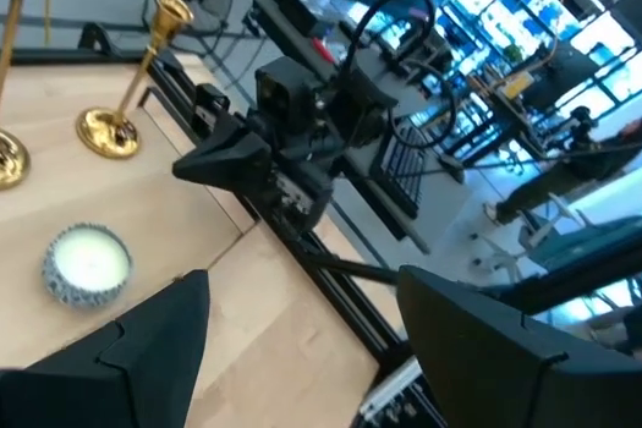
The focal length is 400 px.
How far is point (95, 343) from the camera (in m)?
0.065
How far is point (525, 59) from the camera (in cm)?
336.1
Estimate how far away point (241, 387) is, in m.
0.518
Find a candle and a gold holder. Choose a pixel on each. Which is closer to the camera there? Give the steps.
Candle: at (86, 270), depth ≈ 28.7 cm
Gold holder: at (108, 133), depth ≈ 40.4 cm
Comparison: 28.7 < 40.4
Answer: candle
